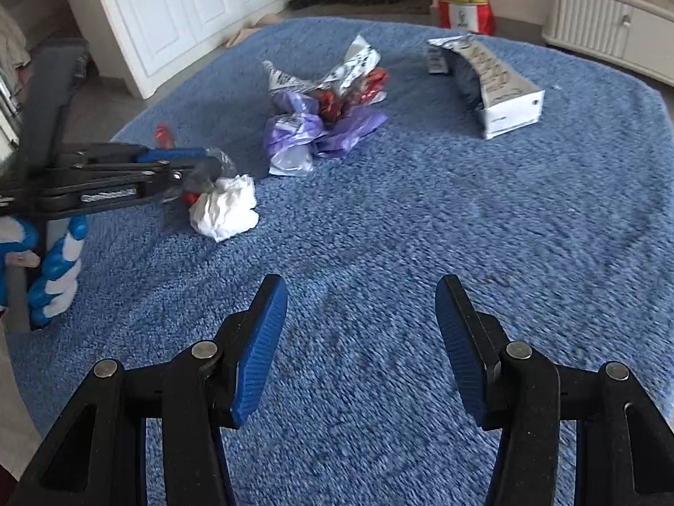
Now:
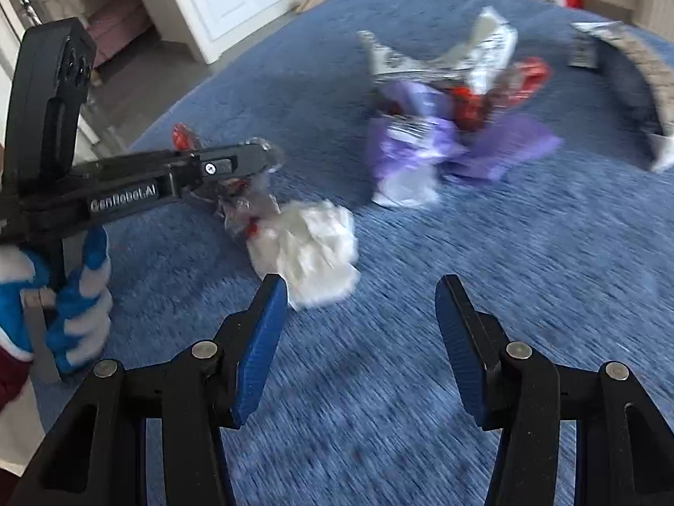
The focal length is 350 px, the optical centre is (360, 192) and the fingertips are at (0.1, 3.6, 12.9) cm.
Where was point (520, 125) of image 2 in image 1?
[363, 112]
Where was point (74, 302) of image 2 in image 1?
[58, 266]
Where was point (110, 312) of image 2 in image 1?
[79, 274]
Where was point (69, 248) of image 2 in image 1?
[55, 225]
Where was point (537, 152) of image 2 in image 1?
[370, 127]
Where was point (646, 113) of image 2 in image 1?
[475, 96]
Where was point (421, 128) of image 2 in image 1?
[297, 121]
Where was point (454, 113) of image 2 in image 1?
[320, 110]
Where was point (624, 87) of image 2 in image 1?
[462, 81]
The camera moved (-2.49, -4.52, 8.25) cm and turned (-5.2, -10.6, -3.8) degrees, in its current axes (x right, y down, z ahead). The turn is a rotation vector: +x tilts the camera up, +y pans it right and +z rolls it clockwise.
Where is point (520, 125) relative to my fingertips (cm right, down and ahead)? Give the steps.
Same point in image 1: (363, 112)
Lens distortion: too large to triangulate
Depth ≈ 15.1 cm
Right of the camera ≈ 7.6 cm
Down from the camera ≈ -3.2 cm
From the fingertips = (right, down, depth) − fingertips = (7.6, -3.2, 15.1) − (0.1, 3.6, 12.9) = (7.5, -6.8, 2.2) cm
If I closed now, would that point be between the fingertips? no
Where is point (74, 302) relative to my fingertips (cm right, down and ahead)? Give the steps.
Same point in image 1: (58, 266)
Lens distortion: too large to triangulate
Depth ≈ 14.2 cm
Right of the camera ≈ -16.4 cm
Down from the camera ≈ 6.3 cm
From the fingertips = (right, down, depth) − fingertips = (-16.4, 6.3, 14.2) − (0.1, 3.6, 12.9) = (-16.5, 2.7, 1.3) cm
If I closed now, would that point be between the fingertips? no
